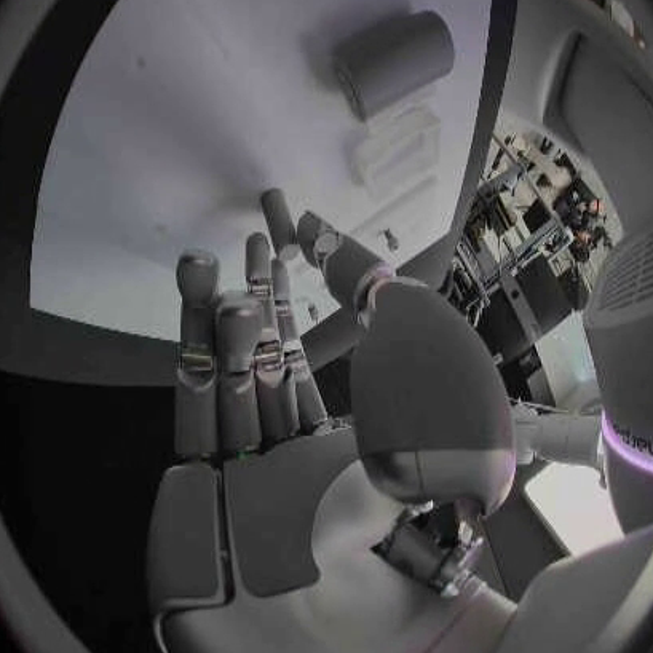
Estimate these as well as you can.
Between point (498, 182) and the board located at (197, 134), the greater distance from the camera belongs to point (498, 182).
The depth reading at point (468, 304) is 120 cm.
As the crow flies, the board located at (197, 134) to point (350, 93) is 8 cm.
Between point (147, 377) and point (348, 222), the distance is 34 cm.
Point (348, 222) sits 20 cm from the camera.
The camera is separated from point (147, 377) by 27 cm.
